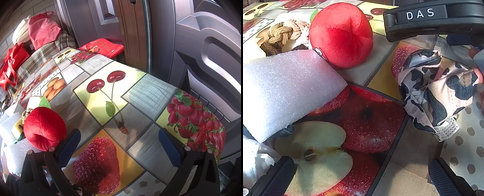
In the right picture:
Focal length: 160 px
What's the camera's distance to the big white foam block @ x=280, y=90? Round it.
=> 9 cm
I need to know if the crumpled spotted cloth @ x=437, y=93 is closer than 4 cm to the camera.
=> No
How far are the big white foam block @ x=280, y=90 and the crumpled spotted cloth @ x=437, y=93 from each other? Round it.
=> 10 cm
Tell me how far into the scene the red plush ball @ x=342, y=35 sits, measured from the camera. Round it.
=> 14 cm
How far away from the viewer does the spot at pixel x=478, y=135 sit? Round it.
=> 12 cm
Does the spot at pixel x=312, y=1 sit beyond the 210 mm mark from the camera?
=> Yes
